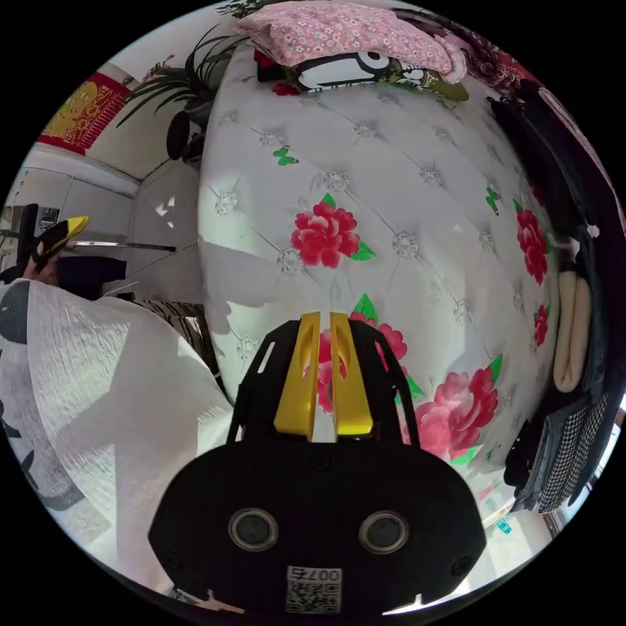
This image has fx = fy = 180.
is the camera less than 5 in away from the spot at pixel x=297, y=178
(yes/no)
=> No.
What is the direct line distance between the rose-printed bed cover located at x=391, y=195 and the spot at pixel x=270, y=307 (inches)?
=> 7.2 in.
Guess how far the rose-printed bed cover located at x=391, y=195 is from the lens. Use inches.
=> 6.6 in.
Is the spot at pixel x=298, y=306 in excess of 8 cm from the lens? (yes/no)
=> Yes.
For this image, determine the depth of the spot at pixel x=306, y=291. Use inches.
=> 7.2 in.
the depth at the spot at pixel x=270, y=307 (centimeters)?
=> 18.7 cm.
